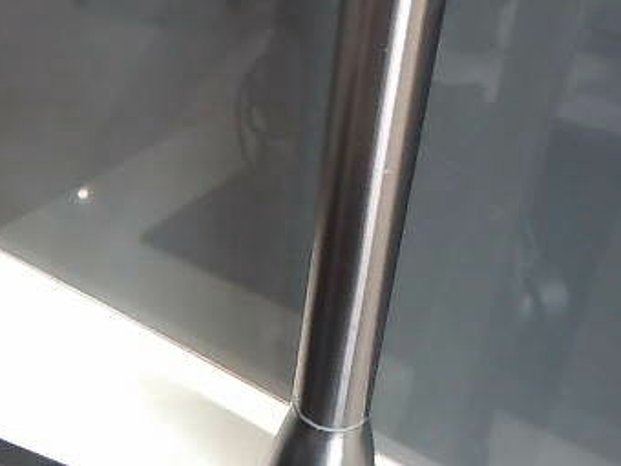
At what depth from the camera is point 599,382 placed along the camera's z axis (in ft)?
0.950

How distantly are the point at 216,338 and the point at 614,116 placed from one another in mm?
202

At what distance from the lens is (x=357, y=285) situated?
0.224m

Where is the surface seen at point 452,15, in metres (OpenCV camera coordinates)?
(0.044, -0.068, 0.259)

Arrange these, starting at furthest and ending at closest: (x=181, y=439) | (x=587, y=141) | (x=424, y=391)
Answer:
1. (x=181, y=439)
2. (x=424, y=391)
3. (x=587, y=141)

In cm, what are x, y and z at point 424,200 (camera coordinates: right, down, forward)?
(4.0, -1.2, 29.3)

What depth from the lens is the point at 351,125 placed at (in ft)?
0.657

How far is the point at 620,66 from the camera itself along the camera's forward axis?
0.794 ft

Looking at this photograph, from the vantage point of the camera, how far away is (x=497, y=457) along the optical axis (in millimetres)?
326

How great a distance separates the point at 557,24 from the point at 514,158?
0.045 m

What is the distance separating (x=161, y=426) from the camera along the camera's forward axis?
15.85 inches

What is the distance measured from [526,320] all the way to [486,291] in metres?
0.016

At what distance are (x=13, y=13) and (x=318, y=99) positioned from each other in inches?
6.02

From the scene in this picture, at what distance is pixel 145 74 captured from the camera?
32.7 cm

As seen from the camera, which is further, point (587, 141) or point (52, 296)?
point (52, 296)

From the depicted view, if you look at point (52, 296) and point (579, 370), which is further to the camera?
point (52, 296)

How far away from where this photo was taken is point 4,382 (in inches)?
17.40

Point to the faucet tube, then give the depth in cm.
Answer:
(386, 132), 19.9 cm
